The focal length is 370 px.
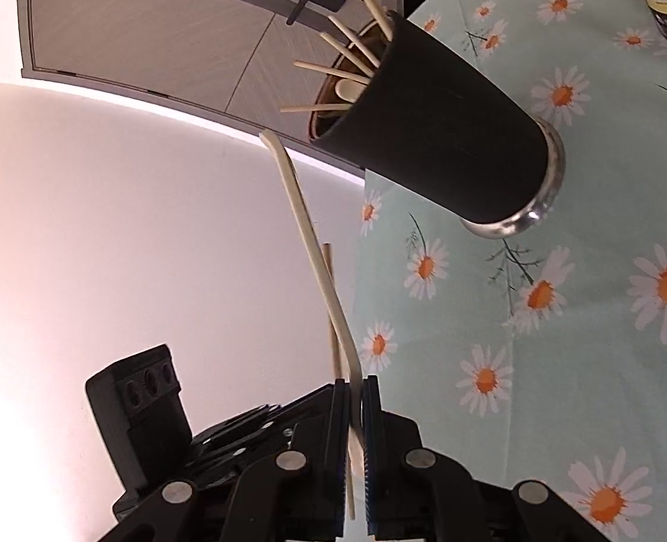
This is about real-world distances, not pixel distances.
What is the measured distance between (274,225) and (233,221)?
7.61 inches

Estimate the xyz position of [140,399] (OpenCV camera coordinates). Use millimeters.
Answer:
(-125, 79, 199)

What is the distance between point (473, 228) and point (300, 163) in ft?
5.212

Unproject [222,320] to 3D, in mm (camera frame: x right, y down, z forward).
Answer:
(-450, 195, 1421)

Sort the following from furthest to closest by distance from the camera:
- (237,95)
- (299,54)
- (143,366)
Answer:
(237,95), (299,54), (143,366)

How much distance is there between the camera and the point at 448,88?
0.188 meters

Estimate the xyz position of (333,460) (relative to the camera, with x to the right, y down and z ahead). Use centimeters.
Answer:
(0.0, 4.6, 8.0)

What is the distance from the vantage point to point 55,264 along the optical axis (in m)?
1.109

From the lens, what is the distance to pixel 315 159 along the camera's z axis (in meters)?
1.781

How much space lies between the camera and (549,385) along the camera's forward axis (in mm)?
201

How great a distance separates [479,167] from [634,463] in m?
0.210

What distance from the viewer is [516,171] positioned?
228 mm

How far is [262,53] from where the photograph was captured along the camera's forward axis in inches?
46.95

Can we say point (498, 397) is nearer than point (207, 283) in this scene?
Yes

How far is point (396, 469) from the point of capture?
7.6 cm

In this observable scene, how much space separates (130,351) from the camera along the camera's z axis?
3.927ft

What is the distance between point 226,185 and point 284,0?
85.1 centimetres

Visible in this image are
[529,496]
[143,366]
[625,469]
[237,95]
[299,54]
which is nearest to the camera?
[529,496]

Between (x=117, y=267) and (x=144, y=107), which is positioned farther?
(x=144, y=107)

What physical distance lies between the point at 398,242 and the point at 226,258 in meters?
1.208

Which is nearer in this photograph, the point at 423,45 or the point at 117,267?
the point at 423,45

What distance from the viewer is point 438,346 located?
0.306 metres

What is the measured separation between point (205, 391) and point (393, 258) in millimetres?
1174
